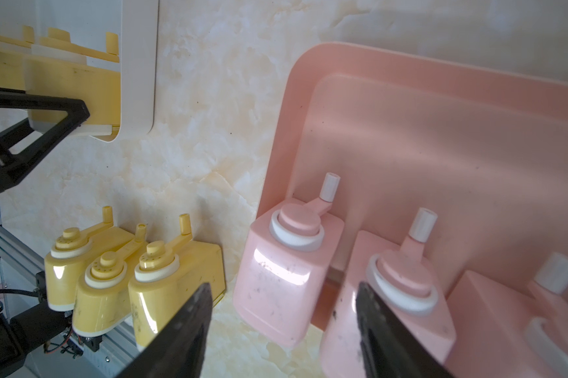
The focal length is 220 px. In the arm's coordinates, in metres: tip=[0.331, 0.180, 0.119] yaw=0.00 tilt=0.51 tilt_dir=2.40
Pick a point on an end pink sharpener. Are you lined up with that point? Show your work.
End pink sharpener: at (294, 236)
Going straight down, the gripper lands at: (305, 265)
Error right in the picture: about -0.008 m
Error up in the picture: about 0.012 m
Picture right, in the arm's axes = (cos(yaw), sin(yaw)) = (cos(0.00), sin(0.00)) = (1.000, 0.000)
Picture up, in the arm's axes = (-sin(yaw), cos(yaw)) = (0.000, 1.000)
Move = error right * picture right + error up * picture up = -0.008 * (1.000, 0.000) + 0.012 * (0.000, 1.000) = (-0.008, 0.012) m
Target = tip + move = (0.331, 0.180) + (-0.008, 0.012) = (0.323, 0.192) m
Length of the move = sqrt((-0.008)^2 + 0.012^2) = 0.014 m
Lined up (within 0.02 m)? 0.014 < 0.02, so yes
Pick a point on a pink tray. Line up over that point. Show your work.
Pink tray: at (482, 145)
Going straight down, the gripper lands at: (305, 265)
Error right in the picture: about 0.098 m
Error up in the picture: about 0.062 m
Picture right, in the arm's axes = (cos(yaw), sin(yaw)) = (cos(0.00), sin(0.00)) = (1.000, 0.000)
Picture up, in the arm's axes = (-sin(yaw), cos(yaw)) = (0.000, 1.000)
Move = error right * picture right + error up * picture up = 0.098 * (1.000, 0.000) + 0.062 * (0.000, 1.000) = (0.098, 0.062) m
Target = tip + move = (0.331, 0.180) + (0.098, 0.062) = (0.429, 0.242) m
Length of the move = sqrt(0.098^2 + 0.062^2) = 0.116 m
Lined up before the move (within 0.02 m)? 0.116 >= 0.02, so no
